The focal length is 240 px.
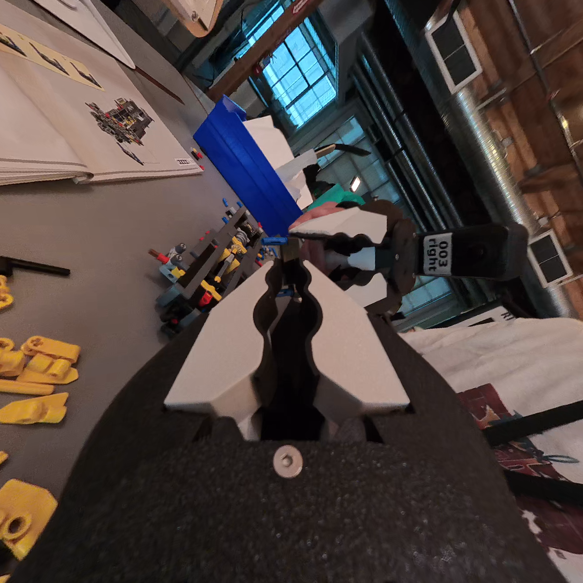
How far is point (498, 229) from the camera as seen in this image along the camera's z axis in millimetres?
184

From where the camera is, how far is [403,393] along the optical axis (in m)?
0.07

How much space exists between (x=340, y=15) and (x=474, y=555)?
664.2 centimetres

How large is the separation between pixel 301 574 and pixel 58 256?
21.1cm

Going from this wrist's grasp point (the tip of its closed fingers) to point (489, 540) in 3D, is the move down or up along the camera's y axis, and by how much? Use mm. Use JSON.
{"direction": "down", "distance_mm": 55}

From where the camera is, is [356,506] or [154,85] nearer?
[356,506]

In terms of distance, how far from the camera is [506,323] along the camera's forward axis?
0.36m

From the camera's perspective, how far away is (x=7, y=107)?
17.0 centimetres

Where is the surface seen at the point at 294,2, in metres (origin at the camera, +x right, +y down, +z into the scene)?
(0.047, -3.930, 3.323)

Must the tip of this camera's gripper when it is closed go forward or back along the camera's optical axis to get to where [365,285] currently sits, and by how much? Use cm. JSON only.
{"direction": "forward", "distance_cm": 4.4}

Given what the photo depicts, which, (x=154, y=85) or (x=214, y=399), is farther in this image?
(x=154, y=85)

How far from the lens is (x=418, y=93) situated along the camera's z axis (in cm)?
446.5

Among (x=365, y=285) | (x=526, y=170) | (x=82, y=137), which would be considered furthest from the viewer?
(x=526, y=170)

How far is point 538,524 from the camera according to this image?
0.19 meters

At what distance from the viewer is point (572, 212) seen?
10.734ft

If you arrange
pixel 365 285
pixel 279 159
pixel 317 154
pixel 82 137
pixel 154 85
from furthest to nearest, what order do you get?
pixel 317 154 > pixel 279 159 > pixel 154 85 > pixel 82 137 > pixel 365 285

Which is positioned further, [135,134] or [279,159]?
[279,159]

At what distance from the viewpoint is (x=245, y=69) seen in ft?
12.05

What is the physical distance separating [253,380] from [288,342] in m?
0.27

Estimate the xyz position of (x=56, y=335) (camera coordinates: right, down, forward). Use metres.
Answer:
(-0.134, 0.025, 0.140)

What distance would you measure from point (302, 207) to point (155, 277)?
555mm

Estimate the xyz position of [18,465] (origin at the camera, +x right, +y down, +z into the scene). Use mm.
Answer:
(-117, 75, 105)

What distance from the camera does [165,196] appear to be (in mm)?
307

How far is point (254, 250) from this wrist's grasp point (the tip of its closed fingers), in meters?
0.19

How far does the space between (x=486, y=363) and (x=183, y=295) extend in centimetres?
37.4

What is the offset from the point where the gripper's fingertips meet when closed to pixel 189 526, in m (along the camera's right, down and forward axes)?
(-0.017, 0.054, -0.111)

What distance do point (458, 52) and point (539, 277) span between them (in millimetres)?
2819
